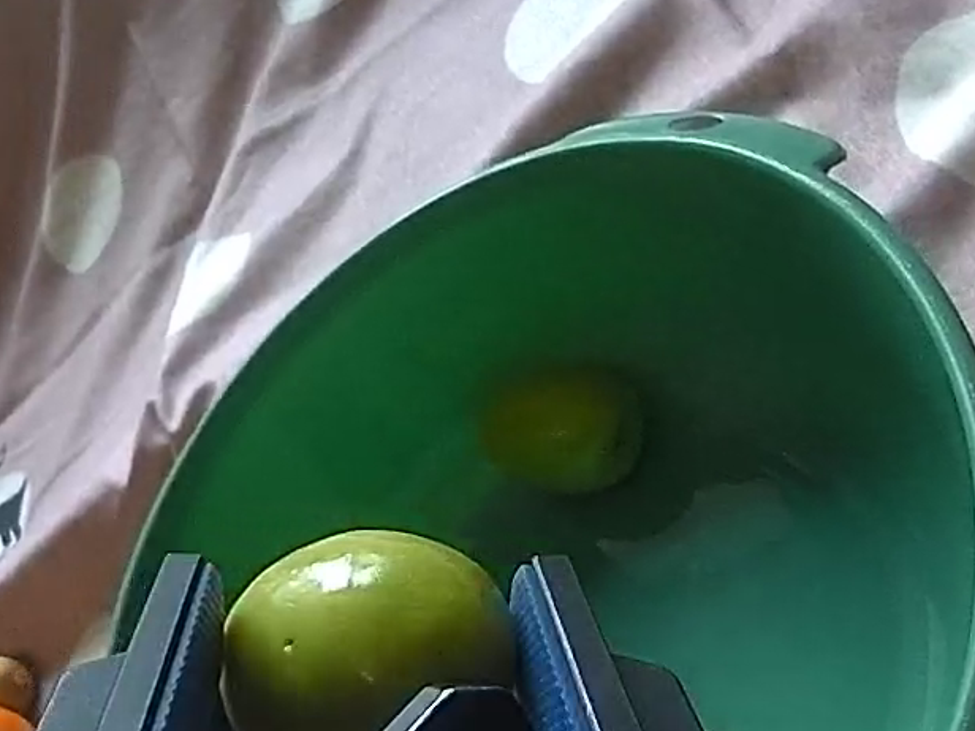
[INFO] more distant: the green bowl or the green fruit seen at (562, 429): The green fruit
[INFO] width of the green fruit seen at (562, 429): 3cm
